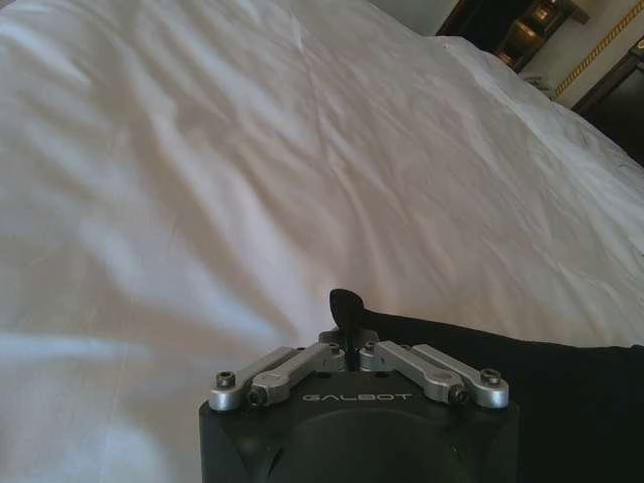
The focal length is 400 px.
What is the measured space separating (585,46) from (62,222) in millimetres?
2763

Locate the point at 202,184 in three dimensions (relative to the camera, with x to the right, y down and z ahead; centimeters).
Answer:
(-8.6, -4.3, 28.0)

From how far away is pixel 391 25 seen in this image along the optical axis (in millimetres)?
1244

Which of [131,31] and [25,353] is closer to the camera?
[25,353]

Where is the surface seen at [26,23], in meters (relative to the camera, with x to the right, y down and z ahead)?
(-0.240, -0.180, 0.319)

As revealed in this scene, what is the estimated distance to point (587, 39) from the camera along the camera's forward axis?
219.0 cm

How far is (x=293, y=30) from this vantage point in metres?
0.629

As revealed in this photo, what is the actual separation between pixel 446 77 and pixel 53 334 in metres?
1.038

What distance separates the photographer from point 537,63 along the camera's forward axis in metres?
2.438

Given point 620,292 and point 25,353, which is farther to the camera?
point 620,292

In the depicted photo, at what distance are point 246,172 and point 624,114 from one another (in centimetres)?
226.7

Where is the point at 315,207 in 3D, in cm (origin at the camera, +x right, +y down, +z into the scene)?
(-0.7, -3.1, 32.2)

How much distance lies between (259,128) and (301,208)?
119 mm

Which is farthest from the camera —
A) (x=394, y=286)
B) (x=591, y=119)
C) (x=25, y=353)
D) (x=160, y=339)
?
(x=591, y=119)

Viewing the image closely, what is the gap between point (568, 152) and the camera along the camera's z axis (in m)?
1.055

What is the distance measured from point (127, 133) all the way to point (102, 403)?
0.618ft

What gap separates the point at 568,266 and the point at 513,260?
0.185 m

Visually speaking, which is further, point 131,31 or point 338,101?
point 338,101

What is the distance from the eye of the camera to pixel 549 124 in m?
1.148

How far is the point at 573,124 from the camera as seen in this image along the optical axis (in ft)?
4.001

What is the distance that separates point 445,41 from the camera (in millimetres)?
1635

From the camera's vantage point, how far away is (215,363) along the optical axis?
0.200 meters

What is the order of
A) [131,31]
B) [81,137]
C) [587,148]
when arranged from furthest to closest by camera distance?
[587,148]
[131,31]
[81,137]
